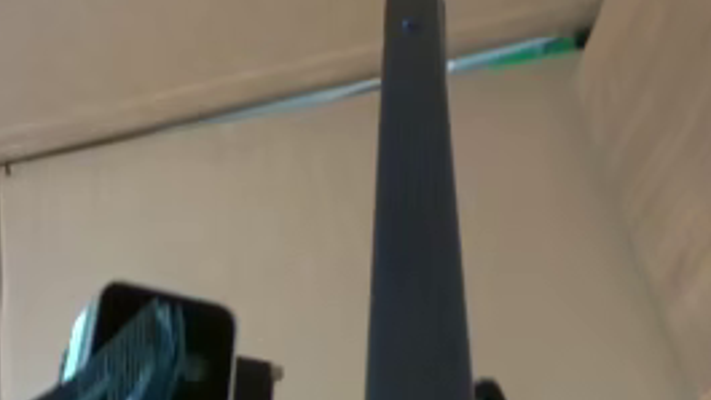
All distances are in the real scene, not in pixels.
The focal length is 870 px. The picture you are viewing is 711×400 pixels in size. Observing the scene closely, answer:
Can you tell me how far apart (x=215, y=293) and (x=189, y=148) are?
18.0cm

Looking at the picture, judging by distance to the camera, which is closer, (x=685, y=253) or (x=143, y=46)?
(x=685, y=253)

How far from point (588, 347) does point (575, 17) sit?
36.6 centimetres

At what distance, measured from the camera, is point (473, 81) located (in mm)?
1045

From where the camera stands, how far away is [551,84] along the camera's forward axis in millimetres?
1035

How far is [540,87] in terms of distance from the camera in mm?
1035

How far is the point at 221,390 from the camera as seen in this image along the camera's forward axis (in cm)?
25.9

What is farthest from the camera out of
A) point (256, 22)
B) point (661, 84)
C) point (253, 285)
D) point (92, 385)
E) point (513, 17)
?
point (253, 285)

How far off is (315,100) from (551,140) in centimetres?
28.5

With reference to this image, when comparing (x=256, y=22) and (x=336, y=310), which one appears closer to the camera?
(x=256, y=22)

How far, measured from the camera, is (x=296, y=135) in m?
1.045

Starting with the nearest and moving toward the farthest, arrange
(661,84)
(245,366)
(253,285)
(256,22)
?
(245,366) → (661,84) → (256,22) → (253,285)

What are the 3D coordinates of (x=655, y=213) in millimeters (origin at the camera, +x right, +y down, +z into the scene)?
(302, 13, 847)

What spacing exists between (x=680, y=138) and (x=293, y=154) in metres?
0.462

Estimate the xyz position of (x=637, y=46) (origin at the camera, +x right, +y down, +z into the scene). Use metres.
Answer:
(0.265, -0.144, 0.791)

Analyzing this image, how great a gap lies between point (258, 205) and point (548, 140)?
0.346 metres

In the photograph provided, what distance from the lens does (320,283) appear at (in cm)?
98.5

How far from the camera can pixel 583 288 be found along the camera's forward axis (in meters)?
0.949

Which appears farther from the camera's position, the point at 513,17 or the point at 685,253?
the point at 513,17

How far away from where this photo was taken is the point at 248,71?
0.954m

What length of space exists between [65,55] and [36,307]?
12.36 inches

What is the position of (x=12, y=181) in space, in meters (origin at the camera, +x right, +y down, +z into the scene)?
(-0.400, -0.023, 1.071)

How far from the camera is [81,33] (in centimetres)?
82.3
